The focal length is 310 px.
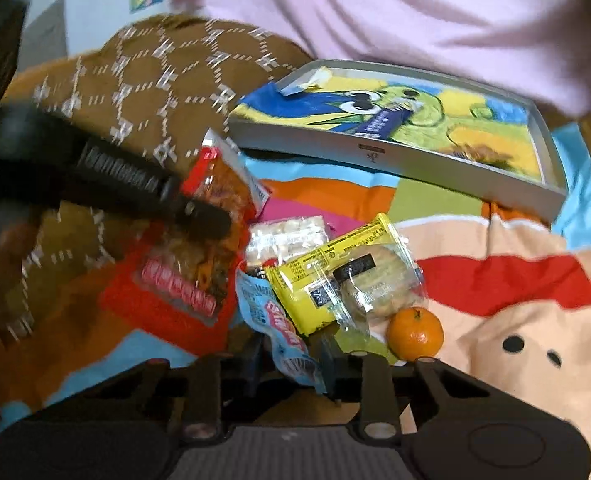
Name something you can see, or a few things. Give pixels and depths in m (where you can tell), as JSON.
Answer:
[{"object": "yellow biscuit packet", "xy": [302, 285], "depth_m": 0.207}, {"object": "small orange", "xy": [415, 332], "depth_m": 0.171}, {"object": "light blue candy wrapper", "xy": [284, 332]}]

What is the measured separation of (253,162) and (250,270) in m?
0.187

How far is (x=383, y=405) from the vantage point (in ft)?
0.205

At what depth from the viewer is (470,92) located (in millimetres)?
372

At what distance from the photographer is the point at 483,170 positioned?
0.215m

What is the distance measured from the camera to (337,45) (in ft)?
1.471

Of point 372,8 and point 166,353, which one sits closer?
point 166,353

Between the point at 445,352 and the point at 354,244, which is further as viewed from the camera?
the point at 354,244

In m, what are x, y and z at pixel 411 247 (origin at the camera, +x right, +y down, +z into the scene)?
(0.094, 0.005, 0.237)

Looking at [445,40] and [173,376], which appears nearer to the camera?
[173,376]

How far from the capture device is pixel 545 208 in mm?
200

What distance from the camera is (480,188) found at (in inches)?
9.01

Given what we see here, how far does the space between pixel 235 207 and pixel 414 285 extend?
13.6cm

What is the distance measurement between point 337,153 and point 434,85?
258 mm

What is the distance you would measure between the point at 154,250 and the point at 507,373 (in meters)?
0.213

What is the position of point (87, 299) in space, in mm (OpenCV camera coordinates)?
(-162, 43, 198)

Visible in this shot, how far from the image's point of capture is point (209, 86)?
1.133 feet

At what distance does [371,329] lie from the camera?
7.67 inches
